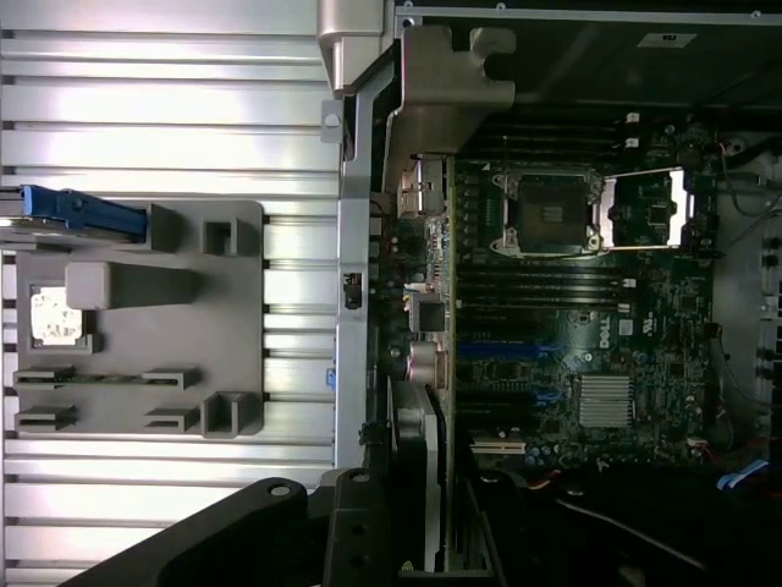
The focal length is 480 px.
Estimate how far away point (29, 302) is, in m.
0.414
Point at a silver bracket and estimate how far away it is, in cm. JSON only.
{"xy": [449, 94], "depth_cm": 11.0}
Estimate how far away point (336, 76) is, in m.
0.268
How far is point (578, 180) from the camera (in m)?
0.406
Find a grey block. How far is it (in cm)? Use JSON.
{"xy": [95, 284], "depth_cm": 28.4}
